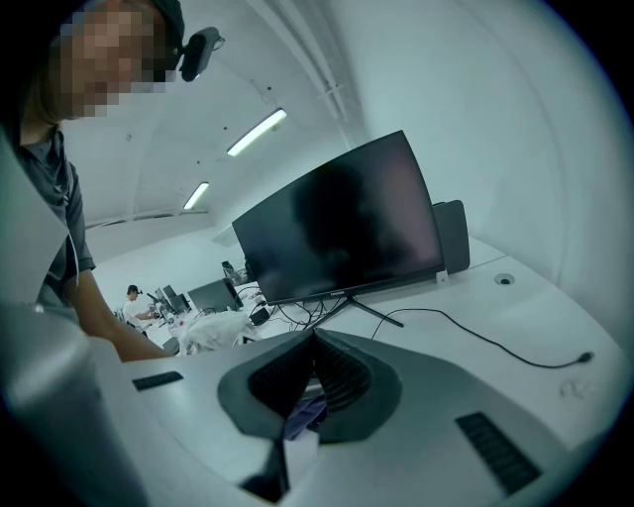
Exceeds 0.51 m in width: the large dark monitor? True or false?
false
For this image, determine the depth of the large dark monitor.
0.389 m
